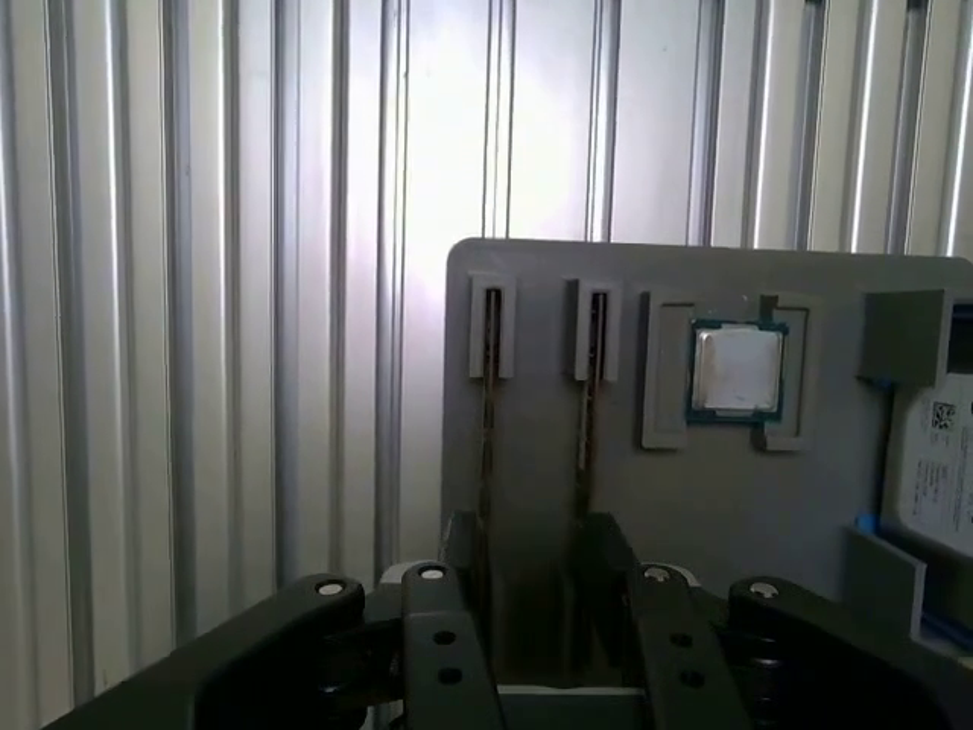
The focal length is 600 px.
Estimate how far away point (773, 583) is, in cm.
11.1
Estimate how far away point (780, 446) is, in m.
0.220
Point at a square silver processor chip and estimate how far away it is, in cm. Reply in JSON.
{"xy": [738, 358], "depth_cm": 21.5}
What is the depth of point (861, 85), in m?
0.226
